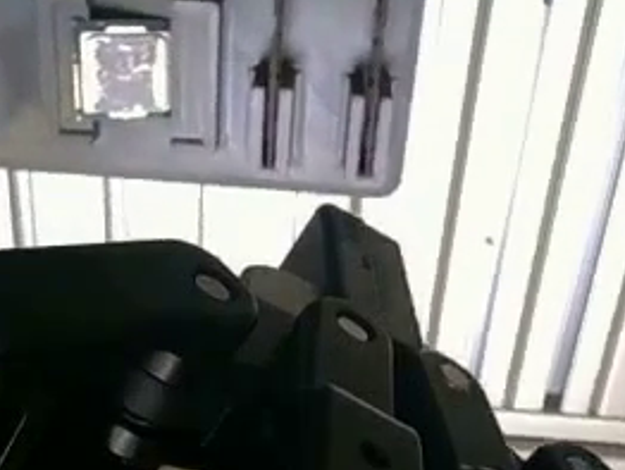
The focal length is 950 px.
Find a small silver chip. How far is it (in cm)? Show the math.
Position in the image: (120, 56)
Edge pixels: (77, 71), (170, 71)
Size in pixels = 170 - 77 = 93 px
Real size ≈ 3.3 cm
Depth = focal length × real size / size in pixels = 950 × 3.3 / 93 = 33.7 cm
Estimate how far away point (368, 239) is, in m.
0.154
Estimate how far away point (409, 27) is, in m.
0.341
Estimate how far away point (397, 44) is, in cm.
34.4
